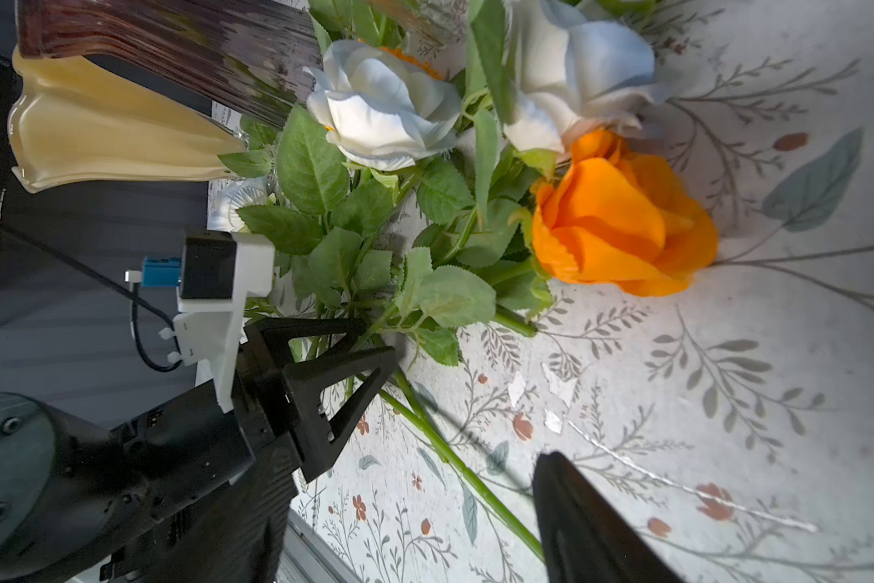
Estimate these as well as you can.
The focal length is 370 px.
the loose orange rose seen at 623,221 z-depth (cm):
12.2
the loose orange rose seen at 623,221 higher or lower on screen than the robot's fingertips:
higher
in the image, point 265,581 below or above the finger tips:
below
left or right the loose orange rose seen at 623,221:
right
